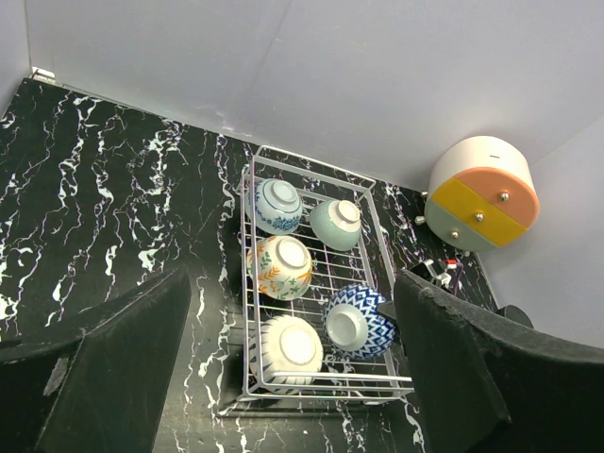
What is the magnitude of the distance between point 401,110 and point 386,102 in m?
0.047

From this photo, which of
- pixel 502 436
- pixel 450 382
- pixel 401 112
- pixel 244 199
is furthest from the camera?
pixel 401 112

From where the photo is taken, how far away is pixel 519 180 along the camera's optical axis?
798 millimetres

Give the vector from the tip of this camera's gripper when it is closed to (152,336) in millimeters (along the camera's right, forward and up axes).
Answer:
(-41, -39, -13)

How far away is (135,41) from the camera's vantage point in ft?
2.217

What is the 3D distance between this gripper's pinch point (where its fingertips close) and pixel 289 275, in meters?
0.430

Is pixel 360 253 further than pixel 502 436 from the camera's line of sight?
Yes

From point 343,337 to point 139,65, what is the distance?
2.059ft

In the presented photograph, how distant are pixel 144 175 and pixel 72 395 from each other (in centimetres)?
65.7

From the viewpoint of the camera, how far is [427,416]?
0.110 m

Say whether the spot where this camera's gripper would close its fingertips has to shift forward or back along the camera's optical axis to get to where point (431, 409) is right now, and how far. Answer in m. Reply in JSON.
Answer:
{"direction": "back", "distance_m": 0.042}

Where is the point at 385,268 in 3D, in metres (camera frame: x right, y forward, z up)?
(0.201, 0.821, -0.087)

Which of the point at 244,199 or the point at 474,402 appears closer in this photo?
the point at 474,402

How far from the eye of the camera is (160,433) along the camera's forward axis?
46.1cm

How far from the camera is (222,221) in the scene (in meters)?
0.694

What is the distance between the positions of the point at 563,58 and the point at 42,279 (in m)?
1.042

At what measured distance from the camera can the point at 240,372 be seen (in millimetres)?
550

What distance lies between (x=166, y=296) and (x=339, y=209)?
60.0 cm

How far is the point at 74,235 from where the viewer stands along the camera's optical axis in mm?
553

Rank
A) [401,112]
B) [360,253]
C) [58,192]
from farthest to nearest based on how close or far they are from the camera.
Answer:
[401,112] → [360,253] → [58,192]

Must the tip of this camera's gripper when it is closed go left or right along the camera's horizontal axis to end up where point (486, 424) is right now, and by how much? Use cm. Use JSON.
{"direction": "right", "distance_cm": 4.2}

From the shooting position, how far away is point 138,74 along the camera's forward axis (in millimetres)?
723

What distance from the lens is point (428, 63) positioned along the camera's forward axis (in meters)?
0.764

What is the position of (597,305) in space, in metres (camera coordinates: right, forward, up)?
(0.654, 0.788, -0.164)

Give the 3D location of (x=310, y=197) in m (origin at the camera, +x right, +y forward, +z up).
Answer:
(0.032, 0.793, 0.067)

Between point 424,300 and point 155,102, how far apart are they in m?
0.792

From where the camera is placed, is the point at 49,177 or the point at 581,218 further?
the point at 581,218
